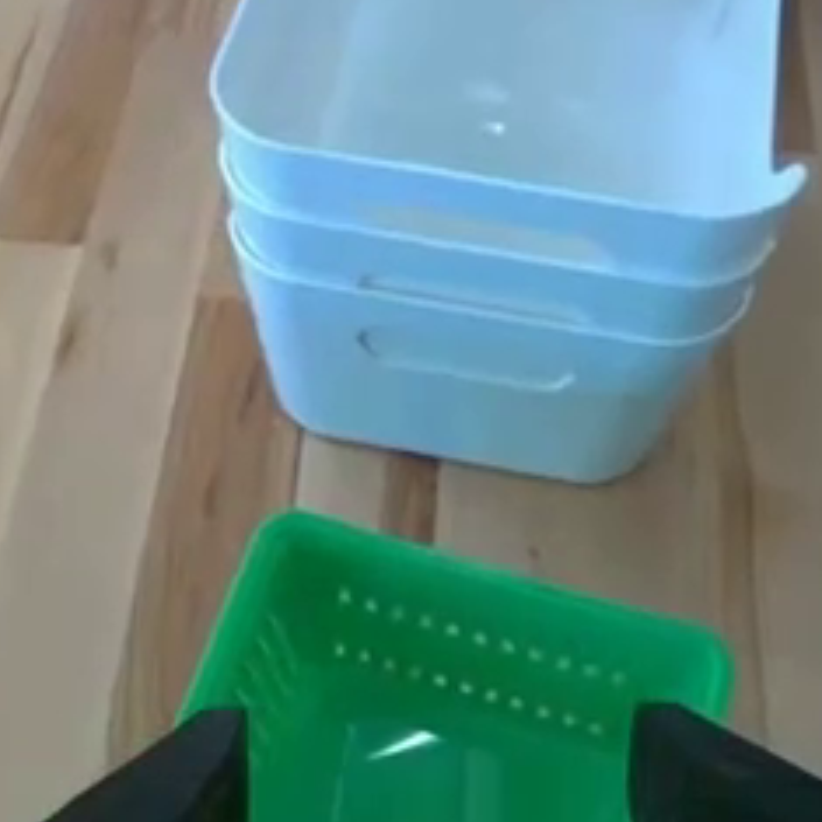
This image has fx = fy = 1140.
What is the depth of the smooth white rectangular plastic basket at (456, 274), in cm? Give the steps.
True size ≈ 12.4 cm
Edges: (231, 209), (730, 318)
Apparent size = √((730 - 231)² + (318 - 209)²) = 511 px
Depth = focal length · true size / apparent size = 1140 · 12.4 / 511 = 27.7 cm
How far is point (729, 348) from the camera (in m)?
0.378
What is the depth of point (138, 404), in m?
0.368
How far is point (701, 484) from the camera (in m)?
0.354
